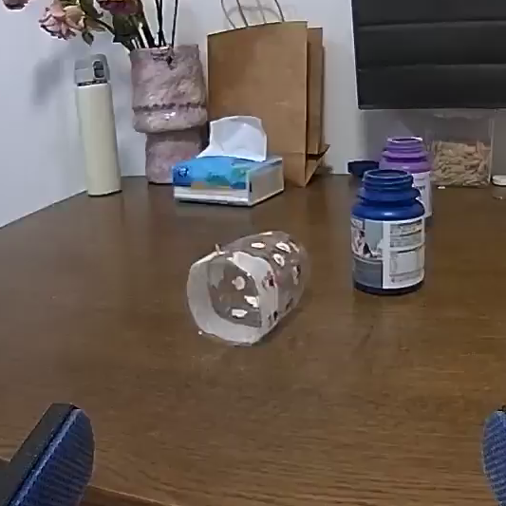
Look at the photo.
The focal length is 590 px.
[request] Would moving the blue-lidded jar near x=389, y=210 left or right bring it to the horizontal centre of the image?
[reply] left
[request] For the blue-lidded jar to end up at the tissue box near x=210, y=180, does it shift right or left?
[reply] left
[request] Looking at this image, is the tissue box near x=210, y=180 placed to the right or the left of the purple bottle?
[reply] left
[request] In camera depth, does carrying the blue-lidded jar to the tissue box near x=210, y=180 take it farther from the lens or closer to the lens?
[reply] farther
